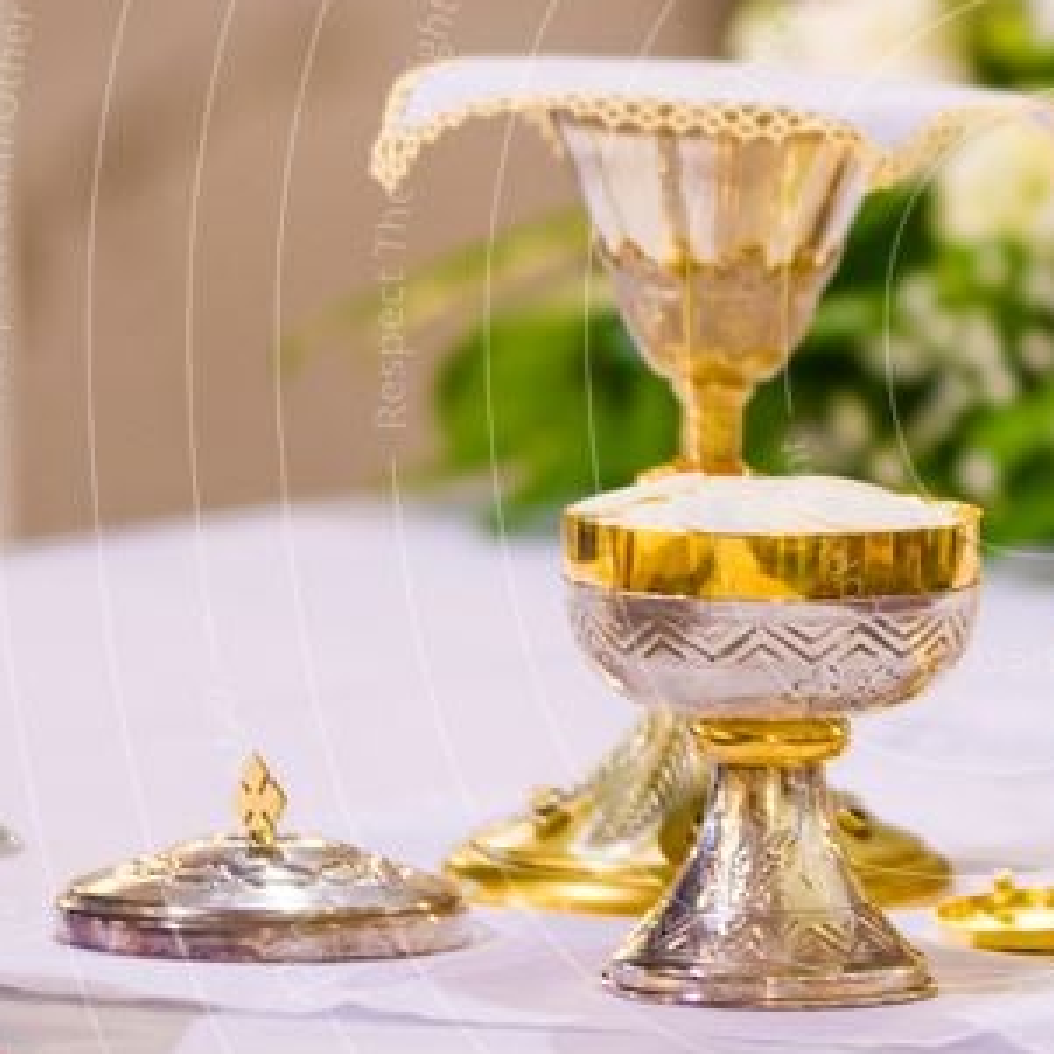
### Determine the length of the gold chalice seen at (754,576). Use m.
Approx. 0.24 m

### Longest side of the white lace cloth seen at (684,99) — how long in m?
Approx. 0.18 m

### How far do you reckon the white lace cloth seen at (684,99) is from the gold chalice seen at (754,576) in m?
Approx. 0.21 m

